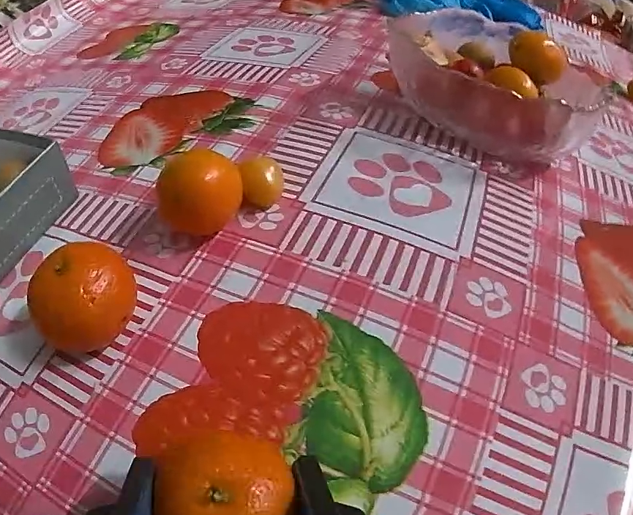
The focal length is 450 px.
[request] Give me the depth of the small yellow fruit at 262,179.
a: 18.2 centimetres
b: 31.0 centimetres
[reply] a
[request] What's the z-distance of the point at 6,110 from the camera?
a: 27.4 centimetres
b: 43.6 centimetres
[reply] a
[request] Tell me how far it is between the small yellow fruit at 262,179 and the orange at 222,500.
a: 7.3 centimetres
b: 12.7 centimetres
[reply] b
